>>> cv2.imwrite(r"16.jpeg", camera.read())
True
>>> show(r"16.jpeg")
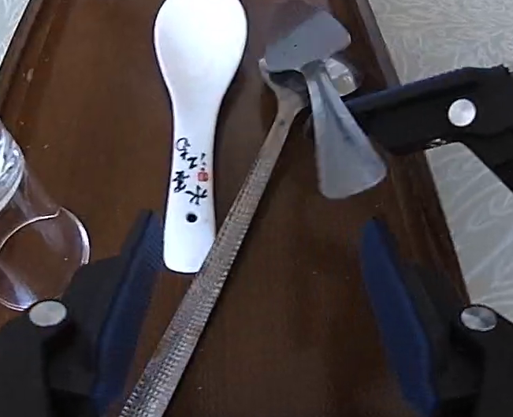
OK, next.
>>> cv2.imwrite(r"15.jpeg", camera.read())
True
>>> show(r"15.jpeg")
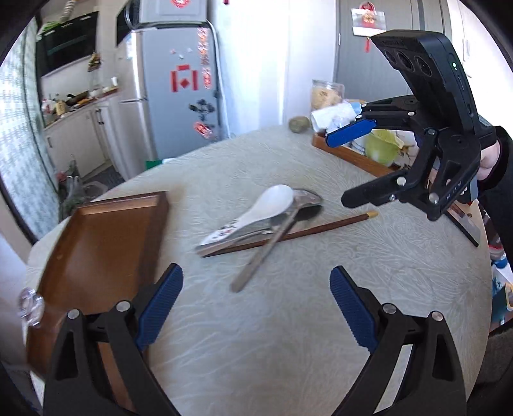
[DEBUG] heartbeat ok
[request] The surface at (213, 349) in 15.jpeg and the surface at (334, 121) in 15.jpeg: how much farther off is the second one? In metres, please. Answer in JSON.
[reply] {"value_m": 0.266}
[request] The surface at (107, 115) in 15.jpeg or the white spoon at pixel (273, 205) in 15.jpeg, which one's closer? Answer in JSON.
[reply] {"value": "white spoon at pixel (273, 205) in 15.jpeg"}
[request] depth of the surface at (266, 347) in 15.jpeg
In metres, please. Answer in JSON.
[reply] {"value_m": 0.134}
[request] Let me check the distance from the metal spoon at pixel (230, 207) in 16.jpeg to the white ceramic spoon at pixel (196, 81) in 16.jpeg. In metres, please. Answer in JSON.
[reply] {"value_m": 0.060}
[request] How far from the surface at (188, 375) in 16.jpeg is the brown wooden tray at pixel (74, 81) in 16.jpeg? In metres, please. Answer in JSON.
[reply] {"value_m": 0.144}
